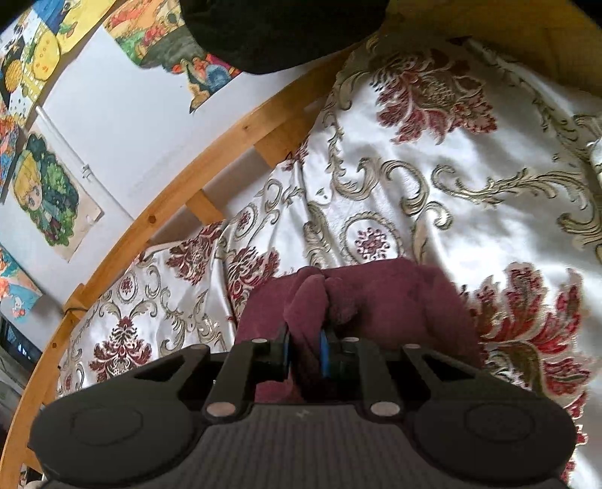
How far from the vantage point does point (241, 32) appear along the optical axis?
0.219 meters

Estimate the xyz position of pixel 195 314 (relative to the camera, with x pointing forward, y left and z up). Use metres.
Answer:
(0.438, 0.184, -0.089)

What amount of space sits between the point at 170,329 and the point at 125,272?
24.6 cm

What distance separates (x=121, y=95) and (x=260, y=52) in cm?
45.3

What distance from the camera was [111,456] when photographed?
34mm

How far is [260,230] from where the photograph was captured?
43.7 centimetres

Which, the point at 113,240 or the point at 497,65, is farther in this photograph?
the point at 113,240

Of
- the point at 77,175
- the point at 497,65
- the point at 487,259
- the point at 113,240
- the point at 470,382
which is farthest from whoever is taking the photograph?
the point at 113,240

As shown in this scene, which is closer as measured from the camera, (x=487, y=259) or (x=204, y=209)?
(x=487, y=259)

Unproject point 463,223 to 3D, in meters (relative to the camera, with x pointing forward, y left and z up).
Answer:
(0.202, -0.131, 0.031)

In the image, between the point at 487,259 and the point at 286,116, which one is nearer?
the point at 487,259

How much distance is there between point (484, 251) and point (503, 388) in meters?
0.148

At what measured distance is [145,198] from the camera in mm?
595

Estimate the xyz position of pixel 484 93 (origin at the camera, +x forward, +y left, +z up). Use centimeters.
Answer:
(22.5, -20.5, 19.2)

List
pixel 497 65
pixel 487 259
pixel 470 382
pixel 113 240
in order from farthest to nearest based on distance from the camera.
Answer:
pixel 113 240 > pixel 497 65 > pixel 487 259 > pixel 470 382

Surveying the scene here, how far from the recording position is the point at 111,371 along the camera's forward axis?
423 millimetres

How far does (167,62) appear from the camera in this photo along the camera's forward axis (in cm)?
43.4

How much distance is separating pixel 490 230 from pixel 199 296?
43.8 centimetres

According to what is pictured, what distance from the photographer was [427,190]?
0.241m

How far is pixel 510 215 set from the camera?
17.2 cm

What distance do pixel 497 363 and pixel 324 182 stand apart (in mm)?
306

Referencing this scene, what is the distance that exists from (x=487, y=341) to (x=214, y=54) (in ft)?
1.388

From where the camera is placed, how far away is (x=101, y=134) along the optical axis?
490mm
